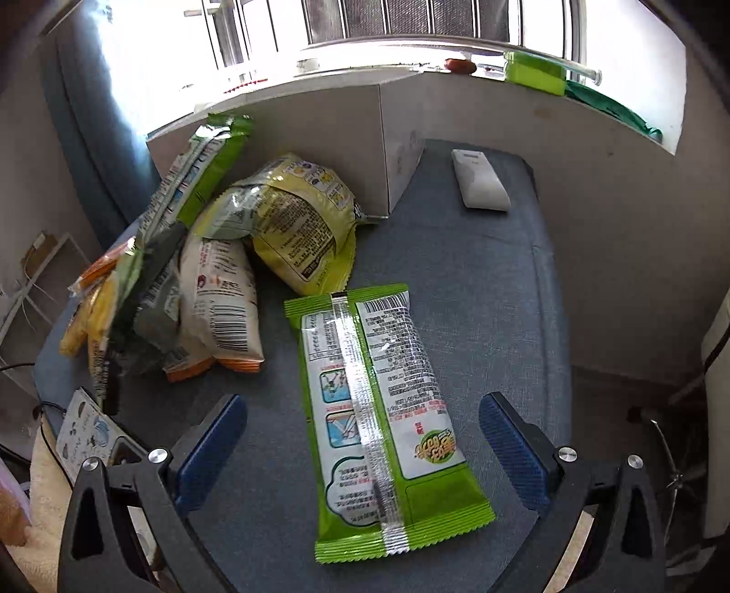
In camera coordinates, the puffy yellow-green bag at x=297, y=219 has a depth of 16 cm.
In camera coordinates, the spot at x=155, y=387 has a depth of 15 cm.
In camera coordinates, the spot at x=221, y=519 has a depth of 10 cm.
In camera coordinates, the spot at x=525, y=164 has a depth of 32 cm.
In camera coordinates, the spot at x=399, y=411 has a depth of 12 cm.
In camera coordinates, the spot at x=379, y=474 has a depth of 10 cm.
